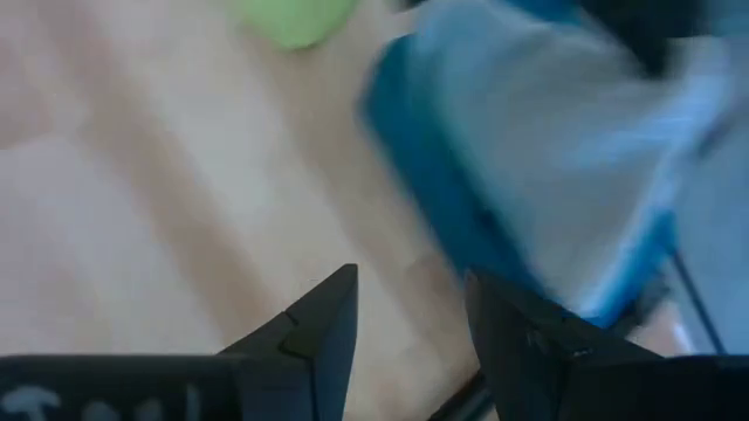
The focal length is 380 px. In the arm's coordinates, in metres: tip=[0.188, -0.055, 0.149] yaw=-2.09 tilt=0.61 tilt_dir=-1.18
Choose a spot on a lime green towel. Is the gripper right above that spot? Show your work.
Lime green towel: at (297, 22)
Spot straight below the gripper: (294, 263)
Offset right in the image: about -0.001 m
Offset up in the image: about 0.180 m
Image right, in the arm's axes = (cos(yaw), sin(yaw)) = (cos(-2.09), sin(-2.09)) = (-0.496, -0.868)
Image up, in the arm's axes = (-sin(yaw), cos(yaw)) = (0.868, -0.496)
Move = offset right * image right + offset up * image up = -0.001 * (-0.496, -0.868) + 0.180 * (0.868, -0.496) = (0.157, -0.088) m
Target = tip + move = (0.188, -0.055) + (0.157, -0.088) = (0.345, -0.143) m
Length of the move = sqrt(0.157^2 + (-0.088)^2) = 0.180 m
Lined up (within 0.02 m)? 0.180 >= 0.02, so no
